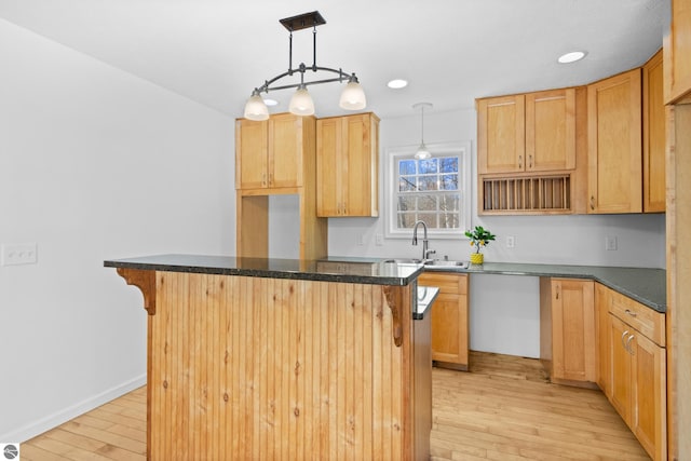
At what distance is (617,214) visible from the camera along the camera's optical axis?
3.20 meters

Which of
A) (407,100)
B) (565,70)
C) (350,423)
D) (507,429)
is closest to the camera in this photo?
(350,423)

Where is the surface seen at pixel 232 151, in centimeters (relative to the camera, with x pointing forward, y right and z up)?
(412, -126, 88)

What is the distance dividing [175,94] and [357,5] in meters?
2.13

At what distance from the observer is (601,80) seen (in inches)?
119

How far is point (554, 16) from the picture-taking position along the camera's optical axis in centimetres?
212

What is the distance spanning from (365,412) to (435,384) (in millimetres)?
1691

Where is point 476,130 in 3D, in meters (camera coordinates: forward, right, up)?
(3.65, 1.30, 1.00)

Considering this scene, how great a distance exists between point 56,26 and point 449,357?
149 inches

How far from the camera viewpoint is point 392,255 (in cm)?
412

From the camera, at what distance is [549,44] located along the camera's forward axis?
245cm

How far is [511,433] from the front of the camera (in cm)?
233

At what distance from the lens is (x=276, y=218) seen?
4.67 m

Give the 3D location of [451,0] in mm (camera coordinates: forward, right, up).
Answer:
(1970, 568, 1229)

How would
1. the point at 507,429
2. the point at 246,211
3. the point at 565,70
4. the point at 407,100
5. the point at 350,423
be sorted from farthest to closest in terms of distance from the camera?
the point at 246,211 → the point at 407,100 → the point at 565,70 → the point at 507,429 → the point at 350,423

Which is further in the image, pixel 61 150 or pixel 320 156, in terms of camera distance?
pixel 320 156

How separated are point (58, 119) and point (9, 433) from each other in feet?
6.50

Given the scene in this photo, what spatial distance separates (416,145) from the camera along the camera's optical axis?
4004 mm

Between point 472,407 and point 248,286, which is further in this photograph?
point 472,407

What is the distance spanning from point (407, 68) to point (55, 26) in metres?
2.32

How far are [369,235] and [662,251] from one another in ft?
8.73

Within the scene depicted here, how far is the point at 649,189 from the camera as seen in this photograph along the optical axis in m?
2.74

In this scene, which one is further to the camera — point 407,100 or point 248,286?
point 407,100
